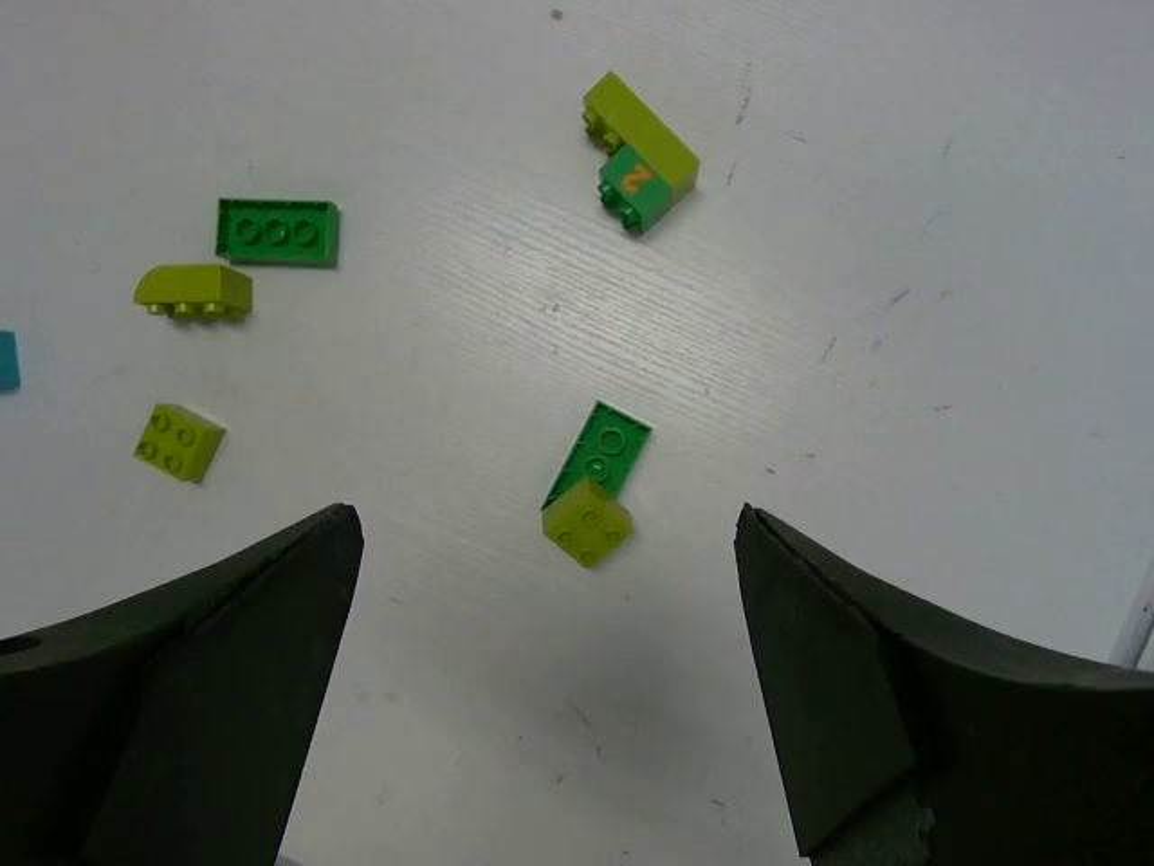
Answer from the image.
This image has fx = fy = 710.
If the yellow-green lego located at [586, 522] and the green lego located at [258, 233] exchange spots in this image, where does the yellow-green lego located at [586, 522] sit relative to the green lego located at [258, 233], right or left? Answer: Left.
Suppose a toy car drives from the green lego located at [258, 233] straight to the photo's right side. Does it have to cross the middle of the photo? Answer: Yes.
